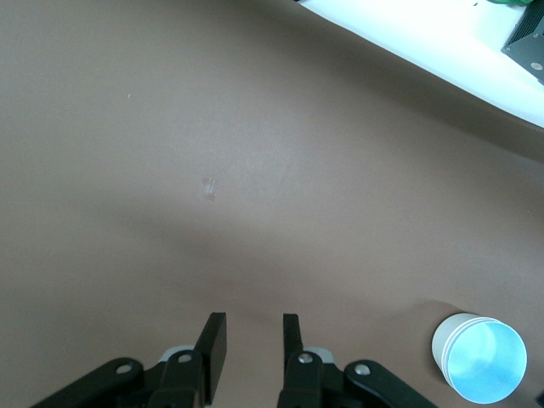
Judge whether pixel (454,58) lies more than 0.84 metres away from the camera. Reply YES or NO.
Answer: NO
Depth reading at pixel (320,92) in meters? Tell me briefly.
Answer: 0.465 metres or so.
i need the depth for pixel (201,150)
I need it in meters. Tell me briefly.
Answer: 0.452 metres or so.
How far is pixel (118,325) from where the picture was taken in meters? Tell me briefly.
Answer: Depth: 0.452 metres.
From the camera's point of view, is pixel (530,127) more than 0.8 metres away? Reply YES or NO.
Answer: NO
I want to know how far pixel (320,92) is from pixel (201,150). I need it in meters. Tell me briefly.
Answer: 0.185 metres or so.
